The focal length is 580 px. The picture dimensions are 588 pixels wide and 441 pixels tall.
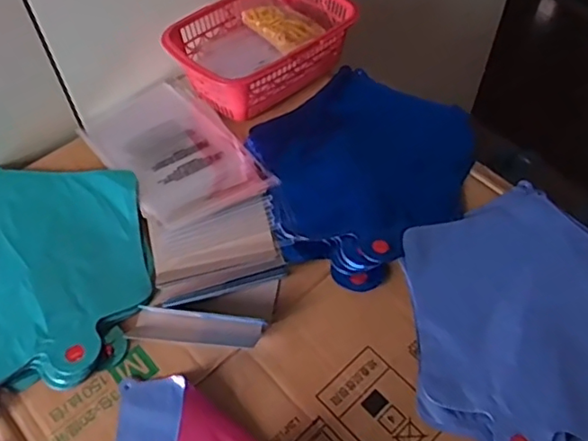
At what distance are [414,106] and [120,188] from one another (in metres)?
0.350

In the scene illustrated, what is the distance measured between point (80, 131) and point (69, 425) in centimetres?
34.8

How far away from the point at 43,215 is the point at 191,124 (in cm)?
19.4

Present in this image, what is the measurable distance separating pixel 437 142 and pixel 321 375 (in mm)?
298

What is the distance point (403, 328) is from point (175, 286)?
0.692 ft

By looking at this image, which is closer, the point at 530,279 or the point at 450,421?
the point at 450,421

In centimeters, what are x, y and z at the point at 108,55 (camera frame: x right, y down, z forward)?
(-22.7, -20.3, 70.4)

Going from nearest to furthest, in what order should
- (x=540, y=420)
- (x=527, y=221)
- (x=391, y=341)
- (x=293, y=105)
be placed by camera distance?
1. (x=540, y=420)
2. (x=391, y=341)
3. (x=527, y=221)
4. (x=293, y=105)

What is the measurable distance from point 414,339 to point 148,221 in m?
0.283

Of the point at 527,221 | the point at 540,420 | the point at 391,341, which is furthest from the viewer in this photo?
the point at 527,221

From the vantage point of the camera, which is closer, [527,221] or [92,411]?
[92,411]

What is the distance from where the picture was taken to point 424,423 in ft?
1.577

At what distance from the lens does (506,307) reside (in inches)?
21.17

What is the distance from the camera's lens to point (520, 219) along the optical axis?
59.9 cm

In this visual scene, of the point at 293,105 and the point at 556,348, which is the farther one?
the point at 293,105

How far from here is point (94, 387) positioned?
0.498m

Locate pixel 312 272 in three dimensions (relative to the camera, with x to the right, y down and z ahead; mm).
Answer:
(18, 50, 560)

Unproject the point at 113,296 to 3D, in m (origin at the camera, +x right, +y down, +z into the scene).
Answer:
(-0.167, 0.071, 0.537)

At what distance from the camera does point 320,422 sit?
0.480m

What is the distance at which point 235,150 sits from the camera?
0.651 m

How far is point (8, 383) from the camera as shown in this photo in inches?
19.64

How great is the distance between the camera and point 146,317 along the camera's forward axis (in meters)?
0.534

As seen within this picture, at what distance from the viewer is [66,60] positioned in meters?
0.680
